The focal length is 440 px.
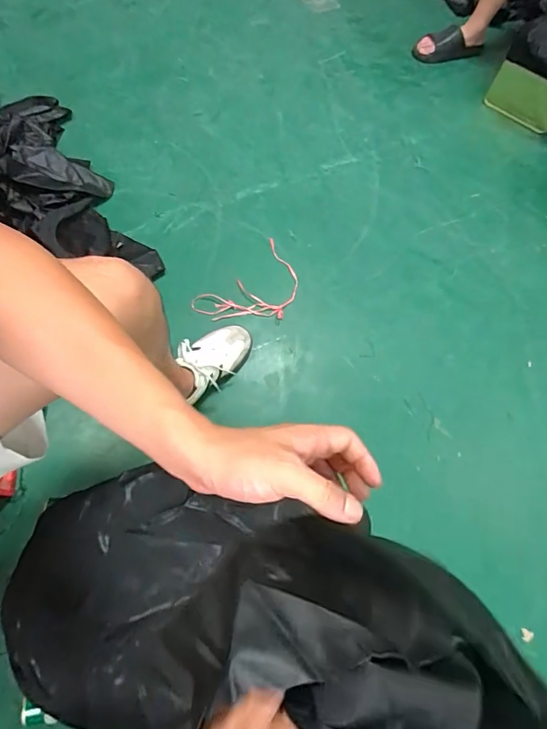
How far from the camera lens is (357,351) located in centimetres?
99.8

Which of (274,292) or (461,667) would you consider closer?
(461,667)

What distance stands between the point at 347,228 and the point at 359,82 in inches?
24.31

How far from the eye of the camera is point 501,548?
90.3 centimetres

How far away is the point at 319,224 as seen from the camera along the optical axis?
111.3cm

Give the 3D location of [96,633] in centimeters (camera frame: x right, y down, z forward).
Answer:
(-20.5, 29.7, 54.8)

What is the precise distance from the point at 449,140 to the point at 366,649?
139.7cm

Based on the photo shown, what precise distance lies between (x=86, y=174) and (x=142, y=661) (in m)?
1.017

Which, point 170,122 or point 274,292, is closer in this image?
point 274,292

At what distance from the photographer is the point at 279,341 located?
0.984 m

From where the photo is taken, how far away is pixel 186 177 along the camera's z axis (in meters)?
1.118

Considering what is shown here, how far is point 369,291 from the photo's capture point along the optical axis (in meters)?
1.049

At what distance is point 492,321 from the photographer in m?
1.067

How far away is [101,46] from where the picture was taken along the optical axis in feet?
4.338

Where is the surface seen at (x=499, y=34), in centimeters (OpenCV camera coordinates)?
(89.2, -130.9, 157.2)

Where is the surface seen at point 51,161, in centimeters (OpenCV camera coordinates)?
(-55.0, -50.7, 98.4)

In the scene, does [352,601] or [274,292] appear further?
[274,292]

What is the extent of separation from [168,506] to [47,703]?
0.225 metres

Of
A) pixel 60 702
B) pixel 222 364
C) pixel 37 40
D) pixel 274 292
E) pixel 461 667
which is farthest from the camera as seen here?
pixel 37 40

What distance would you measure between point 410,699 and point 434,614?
0.045 metres

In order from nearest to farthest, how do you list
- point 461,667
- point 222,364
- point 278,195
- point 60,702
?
point 461,667
point 60,702
point 222,364
point 278,195

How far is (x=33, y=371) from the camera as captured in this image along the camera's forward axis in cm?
34.4

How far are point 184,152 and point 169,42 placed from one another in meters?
0.540
